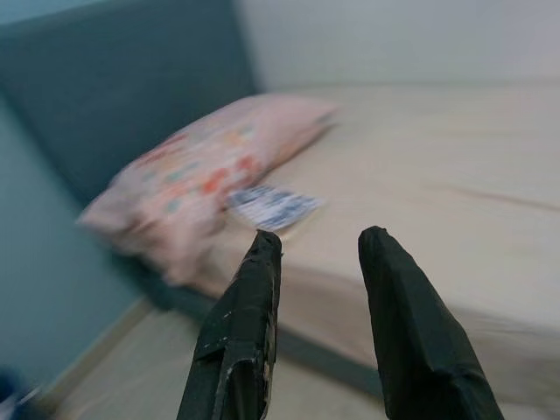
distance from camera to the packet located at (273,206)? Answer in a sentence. I'd say 72.6 cm.
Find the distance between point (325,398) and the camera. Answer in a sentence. It's about 82.2 cm away.
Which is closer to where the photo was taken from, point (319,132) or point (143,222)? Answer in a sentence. Point (143,222) sits closer.
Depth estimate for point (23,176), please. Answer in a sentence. Its depth is about 82.1 cm.
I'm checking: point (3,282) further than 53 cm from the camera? yep
